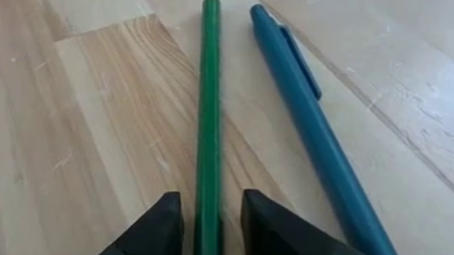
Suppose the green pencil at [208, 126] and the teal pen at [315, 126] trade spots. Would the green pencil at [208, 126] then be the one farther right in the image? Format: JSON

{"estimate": "yes"}

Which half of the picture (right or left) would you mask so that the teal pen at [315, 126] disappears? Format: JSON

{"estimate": "right"}

